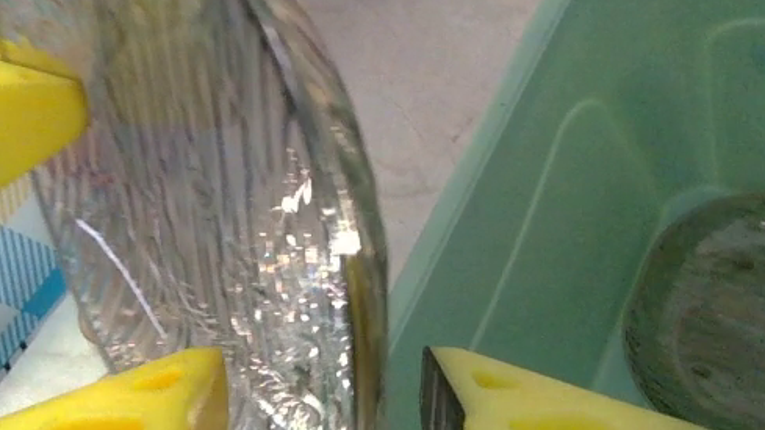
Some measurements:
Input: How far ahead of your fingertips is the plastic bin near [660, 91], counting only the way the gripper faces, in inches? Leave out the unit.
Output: 8.6
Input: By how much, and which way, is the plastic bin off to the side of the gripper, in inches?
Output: right by 6.7
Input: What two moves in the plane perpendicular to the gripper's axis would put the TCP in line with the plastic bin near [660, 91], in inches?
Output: right by 6.7; down by 1.5
